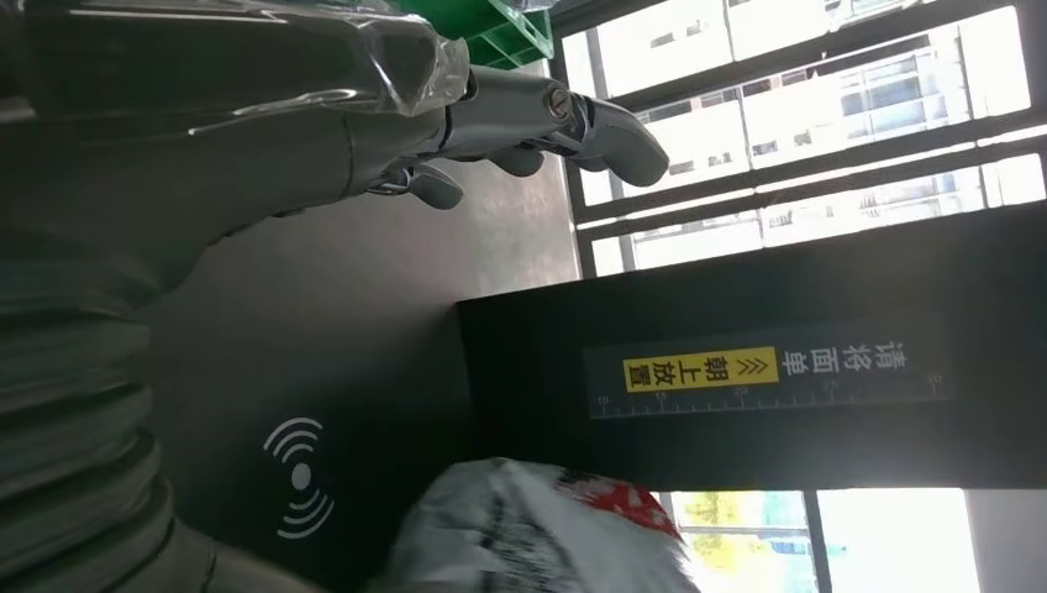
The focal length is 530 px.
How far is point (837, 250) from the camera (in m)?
0.31
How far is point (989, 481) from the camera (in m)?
0.28
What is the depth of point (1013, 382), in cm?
27.8
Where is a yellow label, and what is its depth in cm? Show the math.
Location: (732, 367)
Opposite edges: (625, 376), (777, 364)
Apparent size = sqrt((777 - 625)**2 + (376 - 364)**2) = 152 px
Real size ~ 9.3 cm
Distance from the camera = focal length * real size / apparent size = 530 * 9.3 / 152 = 32.4 cm
